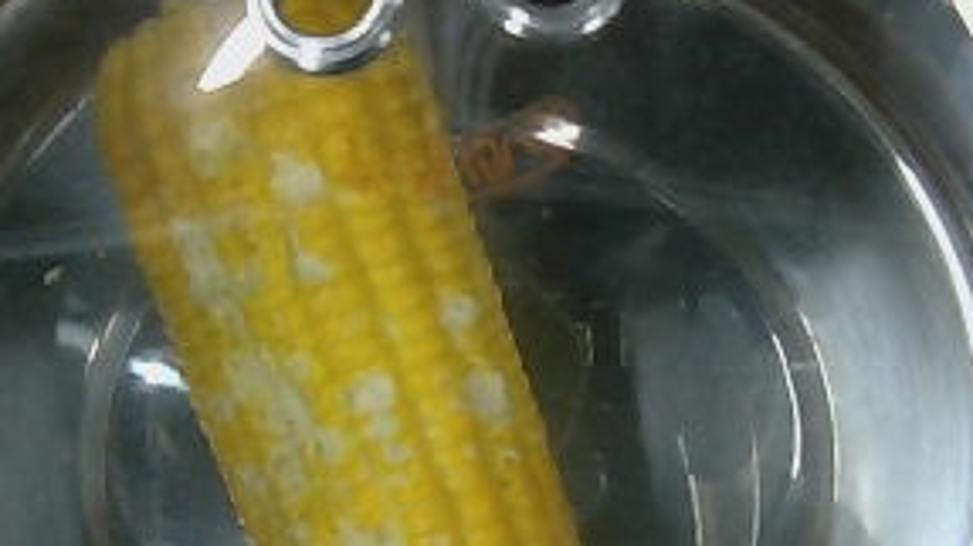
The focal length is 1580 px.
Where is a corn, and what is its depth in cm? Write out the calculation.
Position in the image: (313, 262)
Opposite edges: (174, 340), (480, 240)
Size in the image = √((480 − 174)² + (340 − 240)²) = 322 px
Actual size ≈ 4.7 cm
Distance = focal length × actual size ÷ size in the image = 1580 × 4.7 ÷ 322 = 23.1 cm
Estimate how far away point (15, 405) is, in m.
0.241
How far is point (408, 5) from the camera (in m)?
0.207
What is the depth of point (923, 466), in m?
0.264
